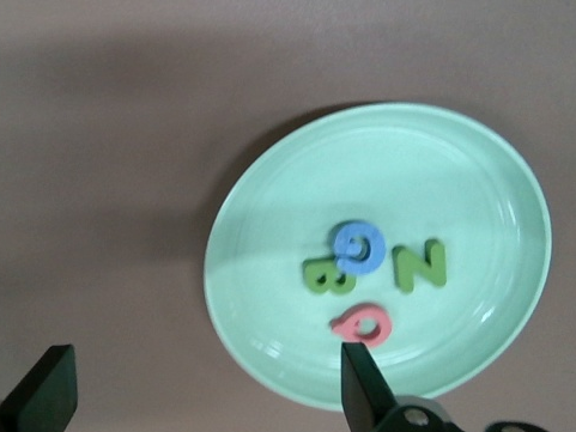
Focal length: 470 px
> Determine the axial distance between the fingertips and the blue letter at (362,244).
0.116 m
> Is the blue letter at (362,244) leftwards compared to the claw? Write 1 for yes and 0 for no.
0
